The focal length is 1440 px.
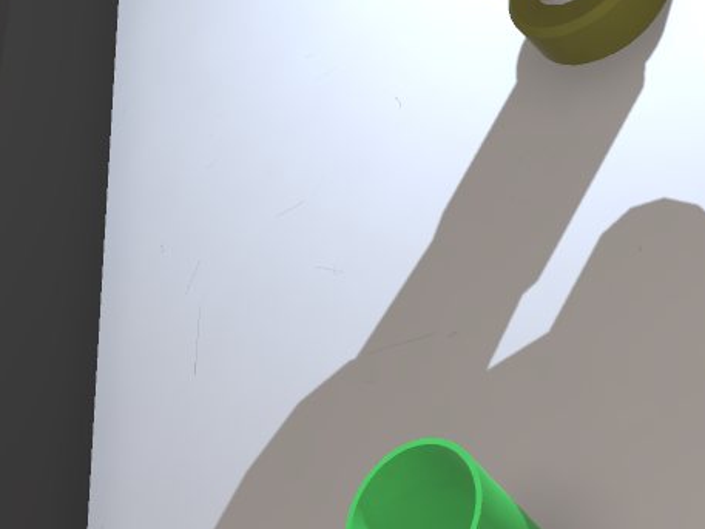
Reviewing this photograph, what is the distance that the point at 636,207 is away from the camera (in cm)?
74.2

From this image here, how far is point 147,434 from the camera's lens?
90.9cm

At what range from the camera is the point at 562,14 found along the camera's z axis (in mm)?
799

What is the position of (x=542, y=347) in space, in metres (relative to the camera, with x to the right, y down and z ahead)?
(0.096, 0.042, 0.735)

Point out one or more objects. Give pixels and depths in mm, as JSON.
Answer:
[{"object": "cup", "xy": [434, 522], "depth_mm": 669}]

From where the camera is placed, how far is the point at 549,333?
0.737 m

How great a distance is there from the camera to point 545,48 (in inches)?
32.22

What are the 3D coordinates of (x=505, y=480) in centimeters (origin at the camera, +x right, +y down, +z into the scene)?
(7.4, 10.5, 70.8)

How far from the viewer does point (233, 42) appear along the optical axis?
1.082m

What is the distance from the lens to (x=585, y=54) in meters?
0.807

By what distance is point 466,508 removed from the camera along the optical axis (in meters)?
0.669
